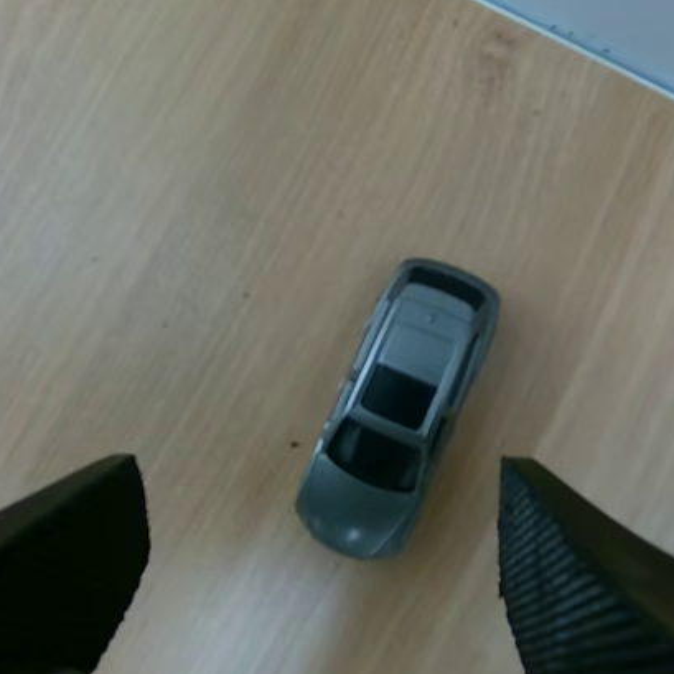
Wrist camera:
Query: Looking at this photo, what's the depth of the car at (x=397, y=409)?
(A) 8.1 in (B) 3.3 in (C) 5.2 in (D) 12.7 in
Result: C
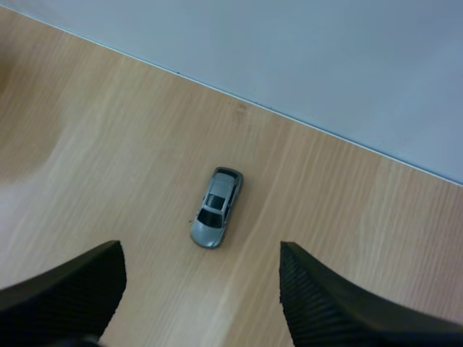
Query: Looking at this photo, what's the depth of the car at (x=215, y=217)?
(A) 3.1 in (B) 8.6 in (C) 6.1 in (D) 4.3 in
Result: B
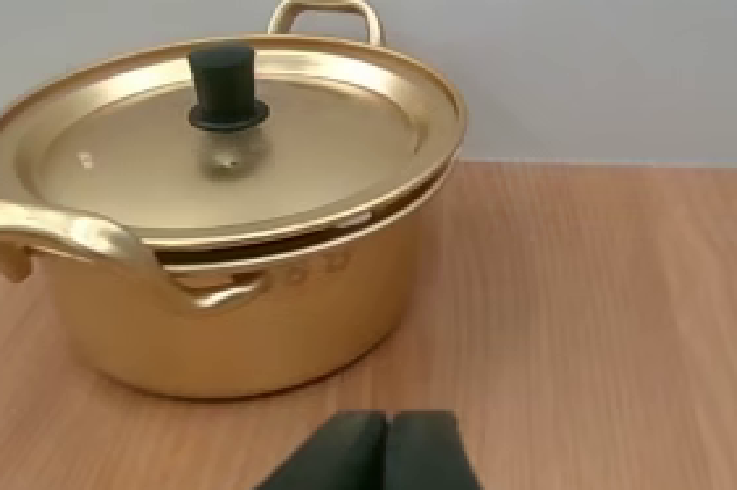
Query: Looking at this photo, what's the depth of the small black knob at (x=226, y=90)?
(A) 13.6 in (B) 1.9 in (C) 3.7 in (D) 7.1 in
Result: A
